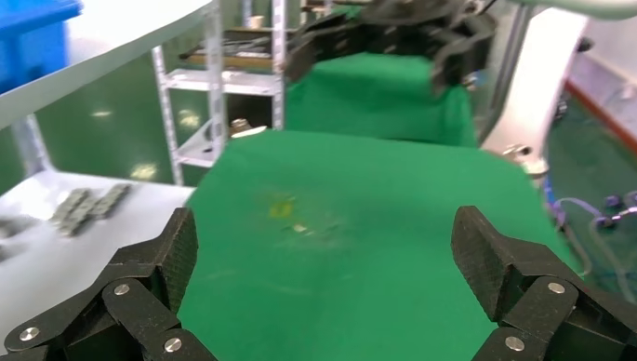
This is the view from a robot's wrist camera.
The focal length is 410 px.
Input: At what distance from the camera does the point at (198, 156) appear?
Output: Approximately 1.532m.
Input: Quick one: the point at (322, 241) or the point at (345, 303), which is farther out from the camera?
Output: The point at (322, 241).
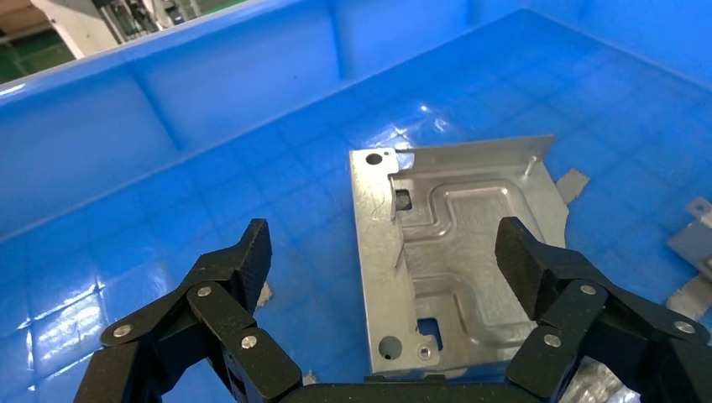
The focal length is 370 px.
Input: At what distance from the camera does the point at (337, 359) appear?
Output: Approximately 0.209m.
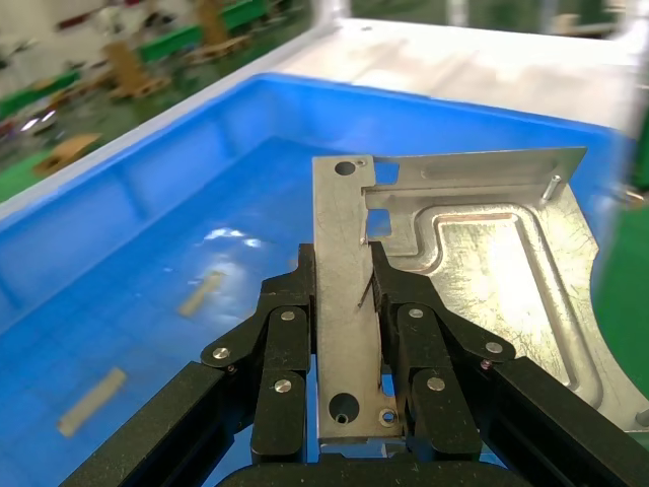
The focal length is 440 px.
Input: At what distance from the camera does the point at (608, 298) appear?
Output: Approximately 0.581m.
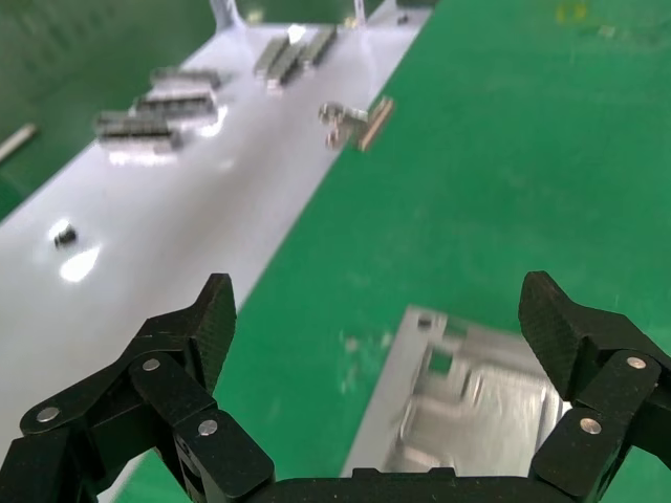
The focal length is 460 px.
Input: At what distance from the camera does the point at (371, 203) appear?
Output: Approximately 0.365m.
